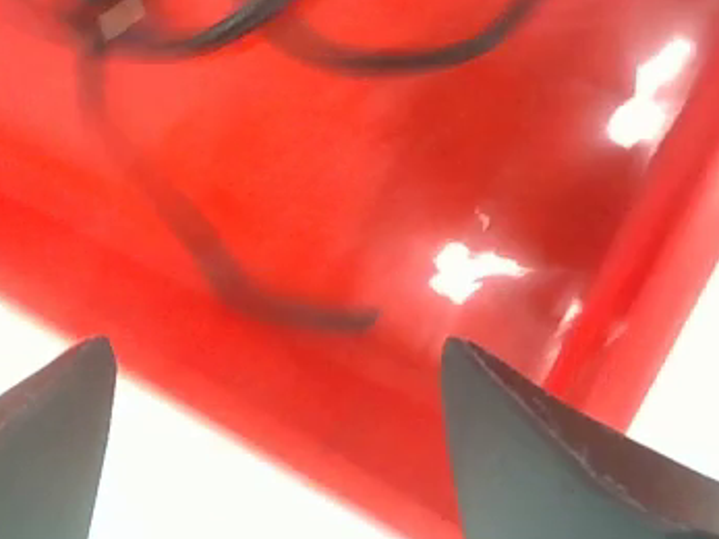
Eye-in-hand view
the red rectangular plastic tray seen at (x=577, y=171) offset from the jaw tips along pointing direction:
12.7 centimeters
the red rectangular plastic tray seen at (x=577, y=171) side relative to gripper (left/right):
right
